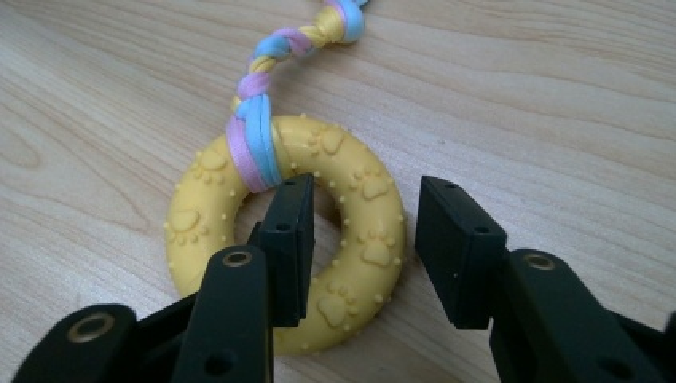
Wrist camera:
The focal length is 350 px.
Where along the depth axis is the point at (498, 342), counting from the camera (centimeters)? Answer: It's about 6.7 cm away.
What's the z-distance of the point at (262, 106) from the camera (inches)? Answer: Roughly 4.0 in from the viewpoint.
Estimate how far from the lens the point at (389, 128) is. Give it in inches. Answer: Around 4.9 in.
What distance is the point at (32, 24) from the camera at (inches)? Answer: Its depth is about 5.4 in.
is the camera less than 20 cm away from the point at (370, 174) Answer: yes
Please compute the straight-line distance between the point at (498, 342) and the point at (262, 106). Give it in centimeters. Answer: Close to 8.3 cm.
